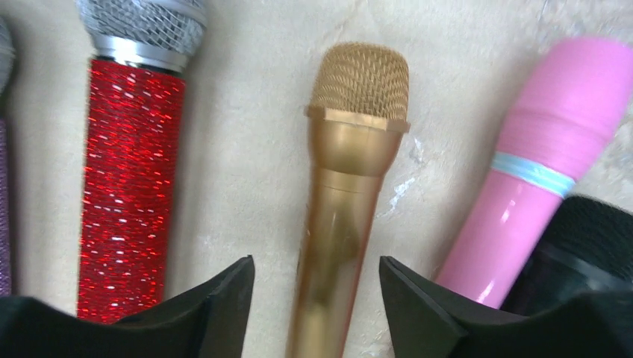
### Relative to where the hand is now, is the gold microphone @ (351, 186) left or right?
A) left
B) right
B

